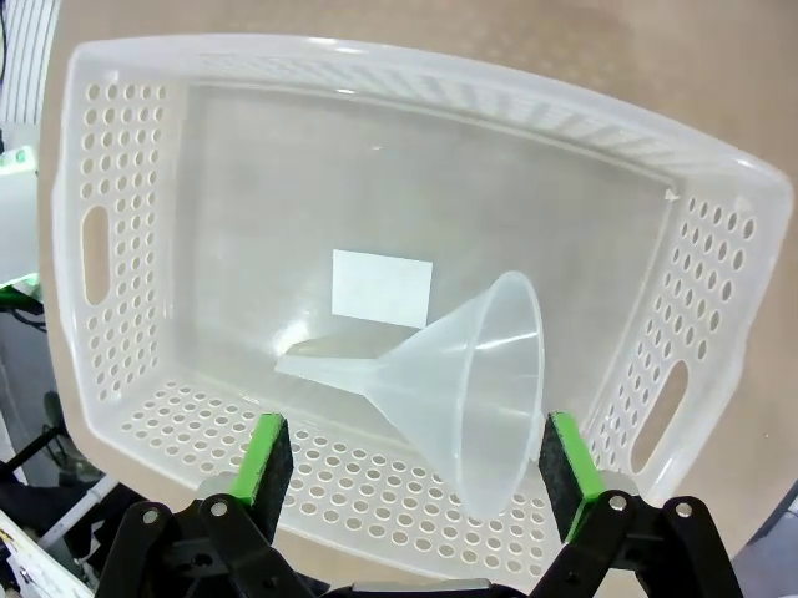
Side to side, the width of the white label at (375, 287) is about 3.4cm.
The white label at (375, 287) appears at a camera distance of 22.8cm.
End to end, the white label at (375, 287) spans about 5.0cm.
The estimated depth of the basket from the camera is 22.1cm.
